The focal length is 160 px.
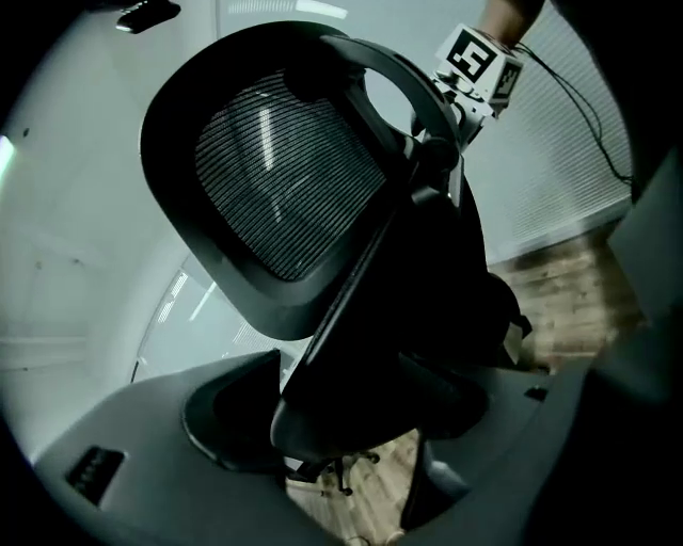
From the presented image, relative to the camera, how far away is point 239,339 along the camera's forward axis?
4.561ft

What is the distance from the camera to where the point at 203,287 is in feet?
4.56

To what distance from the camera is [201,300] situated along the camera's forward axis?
135.6cm

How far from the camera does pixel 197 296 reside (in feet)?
4.43

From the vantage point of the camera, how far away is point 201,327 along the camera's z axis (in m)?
1.30

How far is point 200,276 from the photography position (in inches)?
55.14

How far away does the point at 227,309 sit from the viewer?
55.96 inches

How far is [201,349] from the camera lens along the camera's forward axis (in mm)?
1246

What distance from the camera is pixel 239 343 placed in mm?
1380
